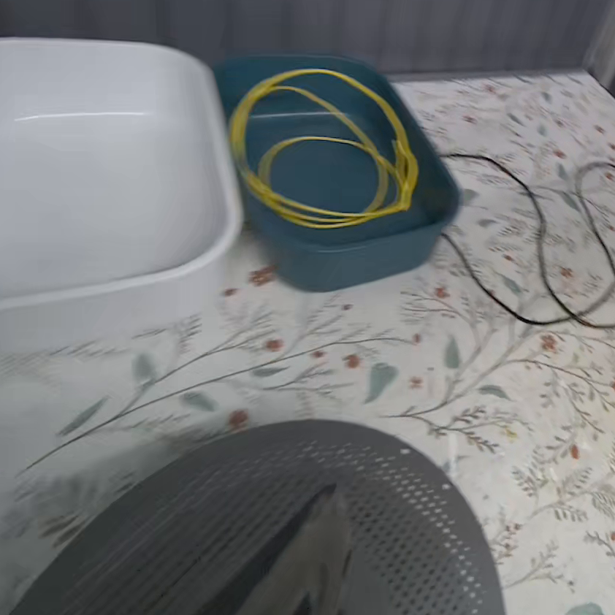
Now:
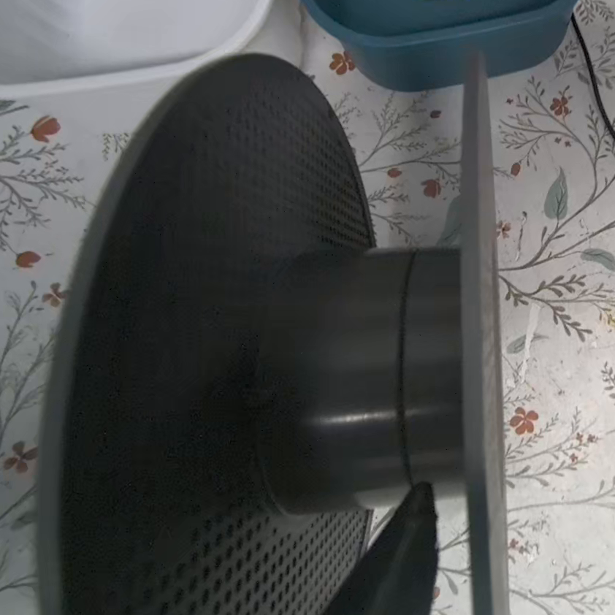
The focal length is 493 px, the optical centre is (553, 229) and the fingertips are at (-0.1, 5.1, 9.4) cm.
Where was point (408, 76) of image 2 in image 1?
[332, 277]
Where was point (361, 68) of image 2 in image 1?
[285, 277]
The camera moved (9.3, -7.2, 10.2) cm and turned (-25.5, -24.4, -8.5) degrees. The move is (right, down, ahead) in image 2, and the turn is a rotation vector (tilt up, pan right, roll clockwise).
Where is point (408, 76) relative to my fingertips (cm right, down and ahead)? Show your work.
In image 1: (332, 277)
Lens distortion: small
Without the rotation = (332, 277) rotated by (25.5, 24.4, 8.5) degrees = (563, 36)
Shift in x = 563 − 408 = 155 px
Pixels from centre = 563 − 553 = 10 px
Depth = (focal length × move right − pixels from centre × move ahead) ÷ shift = (493 × 9.3 − 10 × 10.2) ÷ 155 = (4584.9 − 102) ÷ 155 = 4482.9 ÷ 155 = 28.9 cm
Right of the camera ≈ -8.5 cm
Down from the camera ≈ -8.4 cm
Offset = (right, down, depth) − fingertips = (-8.5, -8.4, 28.9) − (-0.1, 5.1, 9.4) = (-8.4, -13.5, 19.5) cm
Between the fingers? no
